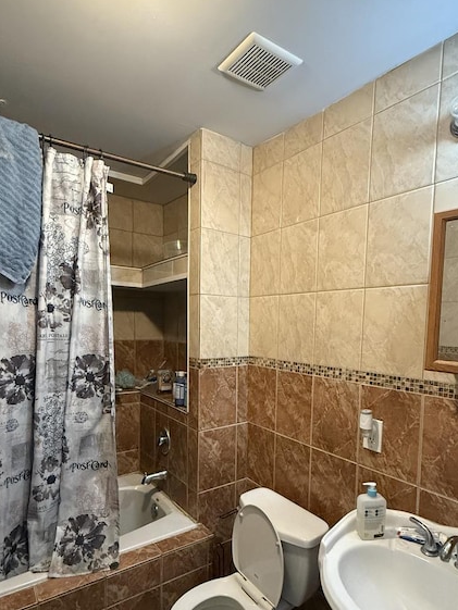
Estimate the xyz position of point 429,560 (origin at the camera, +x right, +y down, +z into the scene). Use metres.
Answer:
(0.57, 0.73, 0.88)

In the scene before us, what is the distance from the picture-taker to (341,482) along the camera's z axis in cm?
129

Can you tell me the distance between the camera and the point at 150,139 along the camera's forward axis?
1.86 metres

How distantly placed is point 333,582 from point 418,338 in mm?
773

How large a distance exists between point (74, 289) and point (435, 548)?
1552 mm

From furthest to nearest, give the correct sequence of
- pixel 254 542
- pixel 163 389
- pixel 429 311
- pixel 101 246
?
pixel 163 389, pixel 101 246, pixel 254 542, pixel 429 311

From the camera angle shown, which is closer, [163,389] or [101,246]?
[101,246]

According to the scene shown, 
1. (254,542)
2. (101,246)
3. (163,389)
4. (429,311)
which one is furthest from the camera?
(163,389)

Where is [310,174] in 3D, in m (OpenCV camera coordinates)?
(0.35, -0.54, 1.58)

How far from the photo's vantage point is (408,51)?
1.25 meters

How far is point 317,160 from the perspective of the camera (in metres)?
1.56

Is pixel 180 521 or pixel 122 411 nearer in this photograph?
pixel 180 521

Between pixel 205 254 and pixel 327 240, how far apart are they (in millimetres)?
576

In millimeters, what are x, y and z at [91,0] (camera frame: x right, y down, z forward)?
(-380, -832, 1114)

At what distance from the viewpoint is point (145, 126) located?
1.74 metres

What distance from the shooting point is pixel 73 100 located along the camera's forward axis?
5.10 ft

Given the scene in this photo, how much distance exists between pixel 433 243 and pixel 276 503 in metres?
1.18

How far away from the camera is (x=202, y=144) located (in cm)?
174

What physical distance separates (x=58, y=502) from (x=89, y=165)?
1.43 meters

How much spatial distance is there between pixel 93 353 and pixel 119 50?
109 centimetres

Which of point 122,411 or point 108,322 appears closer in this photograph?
point 108,322

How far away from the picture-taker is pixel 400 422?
113 cm

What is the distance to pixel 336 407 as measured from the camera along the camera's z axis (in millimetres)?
1348
